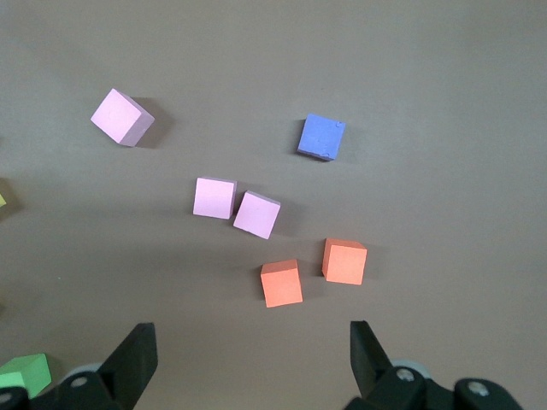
The span of the pink foam cube at column 215, row 194 from edge to edge is 6.3 cm.
The estimated width of the orange block at column 279, row 277 is 6.2 cm.
Relative to the camera, the pink block at column 120, row 117 sits at a depth of 52.2 cm.
